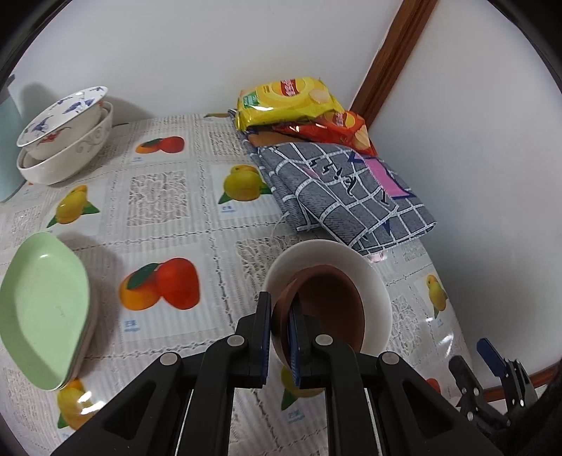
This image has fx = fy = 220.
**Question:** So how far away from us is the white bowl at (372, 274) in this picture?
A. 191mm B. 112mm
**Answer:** A

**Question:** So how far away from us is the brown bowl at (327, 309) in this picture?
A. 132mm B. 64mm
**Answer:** A

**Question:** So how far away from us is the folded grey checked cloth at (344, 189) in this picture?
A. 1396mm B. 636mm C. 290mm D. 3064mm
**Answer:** C

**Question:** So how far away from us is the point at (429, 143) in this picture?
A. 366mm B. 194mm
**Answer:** A

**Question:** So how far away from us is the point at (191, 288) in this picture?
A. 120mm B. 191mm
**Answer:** B

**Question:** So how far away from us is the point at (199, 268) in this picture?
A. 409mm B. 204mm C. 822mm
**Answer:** B

